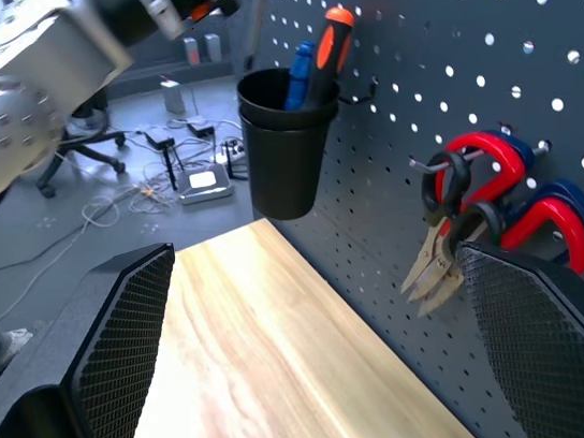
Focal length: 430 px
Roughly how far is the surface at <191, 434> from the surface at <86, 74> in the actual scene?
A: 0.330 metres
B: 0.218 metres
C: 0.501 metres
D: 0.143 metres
A
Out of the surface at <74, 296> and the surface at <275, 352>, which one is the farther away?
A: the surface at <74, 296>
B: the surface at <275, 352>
B
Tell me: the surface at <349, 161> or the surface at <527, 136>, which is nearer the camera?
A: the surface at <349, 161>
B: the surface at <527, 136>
B
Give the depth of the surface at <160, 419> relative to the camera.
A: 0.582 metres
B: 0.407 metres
B
